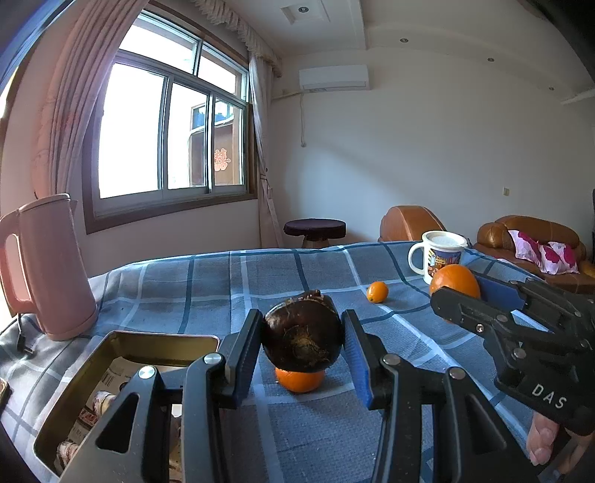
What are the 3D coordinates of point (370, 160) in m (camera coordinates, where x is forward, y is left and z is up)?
(2.269, -0.782, 1.052)

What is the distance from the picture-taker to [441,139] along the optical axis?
1.936m

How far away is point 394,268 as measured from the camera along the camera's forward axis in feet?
1.490

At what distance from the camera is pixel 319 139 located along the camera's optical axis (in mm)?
2356

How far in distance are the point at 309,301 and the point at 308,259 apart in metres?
0.336

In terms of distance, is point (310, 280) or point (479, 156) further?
point (479, 156)

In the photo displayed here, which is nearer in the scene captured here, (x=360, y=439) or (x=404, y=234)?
(x=360, y=439)

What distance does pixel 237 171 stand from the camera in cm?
224.4

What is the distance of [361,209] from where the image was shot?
246.9cm

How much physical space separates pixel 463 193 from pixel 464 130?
0.754 meters

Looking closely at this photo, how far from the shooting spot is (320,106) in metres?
2.220

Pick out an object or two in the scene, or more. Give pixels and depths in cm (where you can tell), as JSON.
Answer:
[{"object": "dark brown round fruit", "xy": [303, 340], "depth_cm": 10.2}, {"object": "orange", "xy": [300, 379], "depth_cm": 18.4}, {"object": "open metal tin", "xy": [123, 341], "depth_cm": 19.6}, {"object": "blue checked tablecloth", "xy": [231, 290], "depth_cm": 37.9}, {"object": "pink kettle", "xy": [48, 268]}, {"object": "mug", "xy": [440, 256], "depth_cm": 37.4}]

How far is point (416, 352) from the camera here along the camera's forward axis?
230 mm

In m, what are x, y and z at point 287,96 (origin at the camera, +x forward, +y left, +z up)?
(2.275, 0.145, 1.928)

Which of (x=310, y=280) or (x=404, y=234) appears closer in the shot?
(x=310, y=280)

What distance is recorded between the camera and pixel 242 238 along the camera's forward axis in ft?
7.318

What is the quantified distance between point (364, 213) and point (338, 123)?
106.8 centimetres

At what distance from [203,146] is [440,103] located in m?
2.553
